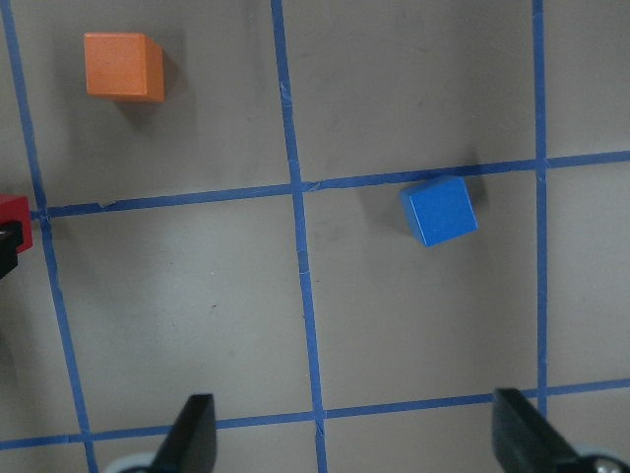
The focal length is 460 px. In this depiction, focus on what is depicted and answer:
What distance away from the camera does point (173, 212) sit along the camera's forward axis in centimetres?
44.1

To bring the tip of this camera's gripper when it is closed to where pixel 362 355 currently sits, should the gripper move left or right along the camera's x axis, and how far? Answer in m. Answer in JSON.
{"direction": "right", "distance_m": 0.035}

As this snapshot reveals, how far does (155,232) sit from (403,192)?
0.241m

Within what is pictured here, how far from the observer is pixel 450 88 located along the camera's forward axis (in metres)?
0.427

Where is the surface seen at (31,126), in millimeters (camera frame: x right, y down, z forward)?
(-266, -102, 425)

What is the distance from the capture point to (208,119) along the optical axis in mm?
427

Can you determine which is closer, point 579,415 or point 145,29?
point 145,29

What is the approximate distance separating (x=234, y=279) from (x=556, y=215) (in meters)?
0.323

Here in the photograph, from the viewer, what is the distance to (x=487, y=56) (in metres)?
0.423

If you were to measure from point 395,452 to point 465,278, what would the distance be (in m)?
0.202

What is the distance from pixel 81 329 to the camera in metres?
0.459

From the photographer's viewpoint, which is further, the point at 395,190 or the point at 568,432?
the point at 568,432

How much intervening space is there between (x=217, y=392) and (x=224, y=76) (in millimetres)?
314

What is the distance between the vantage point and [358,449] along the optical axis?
0.488 metres

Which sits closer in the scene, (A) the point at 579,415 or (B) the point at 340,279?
(B) the point at 340,279

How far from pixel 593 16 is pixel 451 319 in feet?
1.030

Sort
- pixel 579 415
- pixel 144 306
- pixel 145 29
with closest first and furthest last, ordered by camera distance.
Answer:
pixel 145 29
pixel 144 306
pixel 579 415

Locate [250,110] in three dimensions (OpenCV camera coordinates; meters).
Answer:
(-0.062, -0.117, 0.427)

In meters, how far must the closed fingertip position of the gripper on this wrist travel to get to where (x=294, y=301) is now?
0.300

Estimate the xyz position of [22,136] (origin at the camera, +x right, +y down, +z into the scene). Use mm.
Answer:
(-276, -94, 427)

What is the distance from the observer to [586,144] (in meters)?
0.438

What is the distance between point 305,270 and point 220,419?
0.183m

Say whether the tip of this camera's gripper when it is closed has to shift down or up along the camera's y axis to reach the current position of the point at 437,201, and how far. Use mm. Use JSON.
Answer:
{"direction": "up", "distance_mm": 88}

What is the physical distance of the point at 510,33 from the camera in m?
0.420

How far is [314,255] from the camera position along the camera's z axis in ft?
1.479

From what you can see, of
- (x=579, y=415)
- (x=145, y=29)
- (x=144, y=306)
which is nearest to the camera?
(x=145, y=29)

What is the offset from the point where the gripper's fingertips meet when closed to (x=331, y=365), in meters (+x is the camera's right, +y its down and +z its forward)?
(0.003, 0.074, 0.311)
